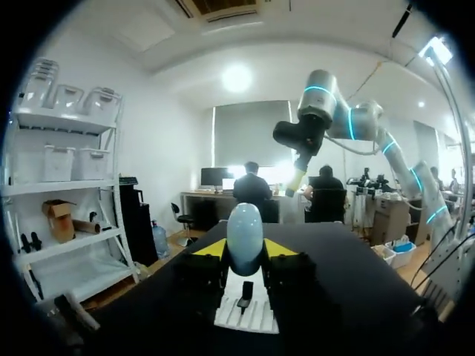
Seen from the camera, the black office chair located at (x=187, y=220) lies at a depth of 200.8 centimetres.
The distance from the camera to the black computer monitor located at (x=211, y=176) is 278.3 centimetres.
